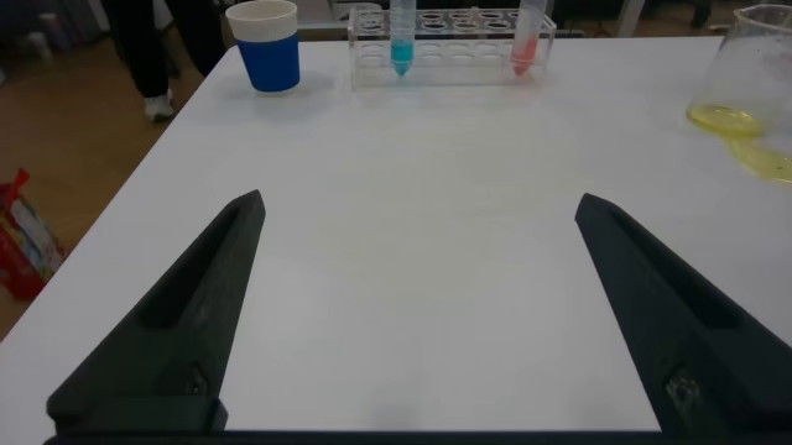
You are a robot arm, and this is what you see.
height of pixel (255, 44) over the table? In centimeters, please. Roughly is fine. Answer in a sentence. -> It's 7 cm up.
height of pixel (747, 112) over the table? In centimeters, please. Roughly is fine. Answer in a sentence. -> It's 3 cm up.
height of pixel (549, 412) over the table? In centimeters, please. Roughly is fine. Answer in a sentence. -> Its height is 0 cm.
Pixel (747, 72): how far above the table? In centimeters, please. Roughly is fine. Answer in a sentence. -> Its height is 7 cm.
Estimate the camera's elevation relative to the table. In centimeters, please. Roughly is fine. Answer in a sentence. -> The camera is at 23 cm.
